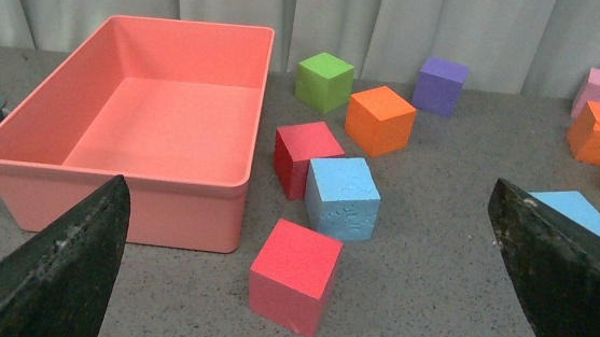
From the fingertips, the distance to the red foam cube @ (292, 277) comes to 10.0 inches.
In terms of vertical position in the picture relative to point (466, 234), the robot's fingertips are further up.
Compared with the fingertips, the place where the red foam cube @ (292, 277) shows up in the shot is lower.
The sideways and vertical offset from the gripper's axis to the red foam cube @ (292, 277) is 0.4 inches to the right and 8.2 inches down.
